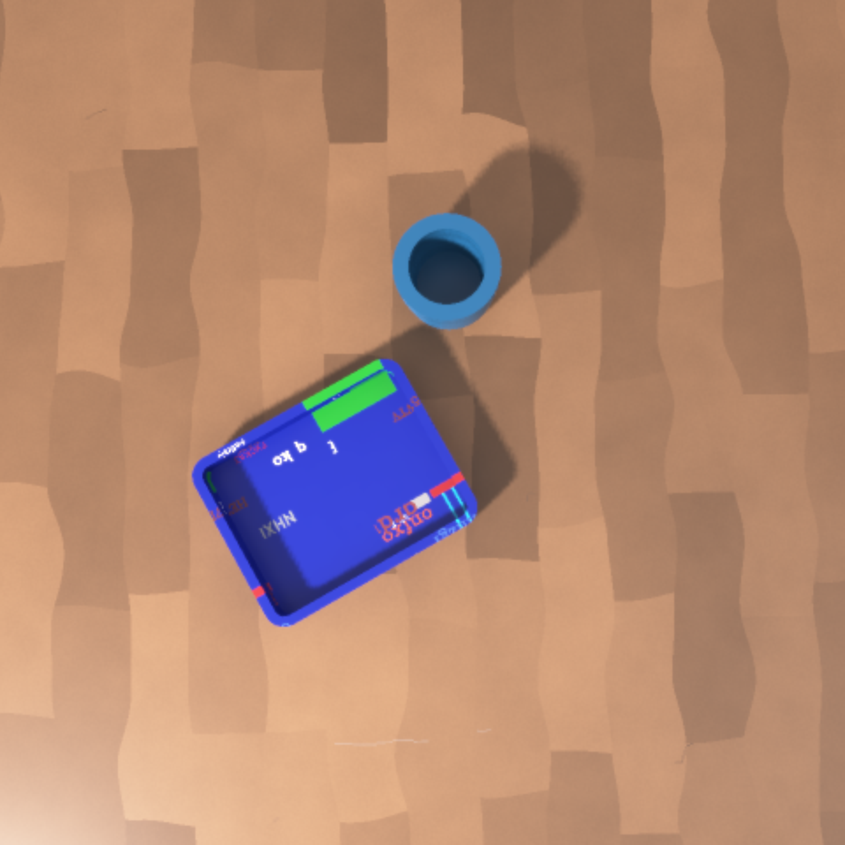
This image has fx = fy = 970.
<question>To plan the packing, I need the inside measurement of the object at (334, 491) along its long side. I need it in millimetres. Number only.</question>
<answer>67</answer>
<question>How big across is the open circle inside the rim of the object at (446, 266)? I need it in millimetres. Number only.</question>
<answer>23</answer>
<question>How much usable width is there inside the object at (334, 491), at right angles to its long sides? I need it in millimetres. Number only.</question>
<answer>52</answer>
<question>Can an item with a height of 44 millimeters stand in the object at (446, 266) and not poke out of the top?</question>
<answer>no</answer>
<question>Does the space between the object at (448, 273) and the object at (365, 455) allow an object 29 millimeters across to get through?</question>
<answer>no</answer>
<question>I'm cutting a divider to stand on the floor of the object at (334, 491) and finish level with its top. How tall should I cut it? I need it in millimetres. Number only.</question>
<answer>9</answer>
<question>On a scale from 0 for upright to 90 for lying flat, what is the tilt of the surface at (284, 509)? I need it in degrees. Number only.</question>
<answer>90</answer>
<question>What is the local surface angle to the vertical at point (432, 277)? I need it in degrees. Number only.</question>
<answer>90</answer>
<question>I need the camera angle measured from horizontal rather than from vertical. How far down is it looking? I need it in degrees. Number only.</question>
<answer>84</answer>
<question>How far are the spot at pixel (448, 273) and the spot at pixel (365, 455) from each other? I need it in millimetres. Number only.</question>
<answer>64</answer>
